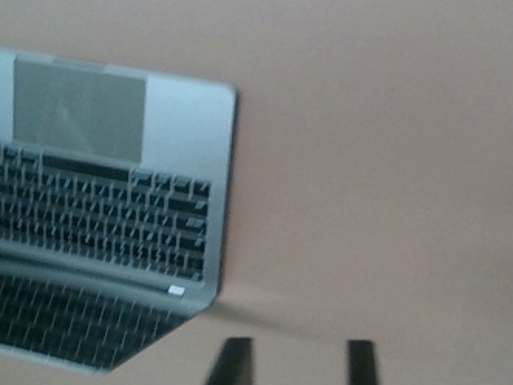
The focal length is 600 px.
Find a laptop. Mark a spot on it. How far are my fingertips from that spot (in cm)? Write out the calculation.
Where the fingertips would meet: pixel (301, 375), depth ≈ 16.4 cm
Laptop: pixel (82, 201), depth ≈ 58.1 cm
Ahead = object depth − fingertip depth = 58.1 − 16.4 = 41.7 cm
Right of the fingertips ≈ -24.1 cm
Down from the fingertips ≈ -1.6 cm
Total distance = √(ahead² + right² + down²) = √(41.7² + (-24.1)² + (-1.6)²) = 48.2 cm
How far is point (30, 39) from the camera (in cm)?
56.2
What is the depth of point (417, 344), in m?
0.559
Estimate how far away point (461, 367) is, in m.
0.556
